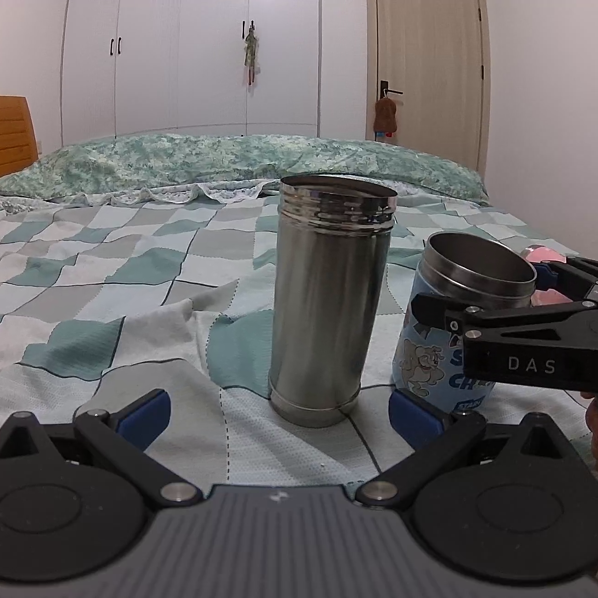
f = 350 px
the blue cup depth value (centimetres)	19.4
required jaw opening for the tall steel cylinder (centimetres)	5.8
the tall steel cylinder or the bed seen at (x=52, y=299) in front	tall steel cylinder
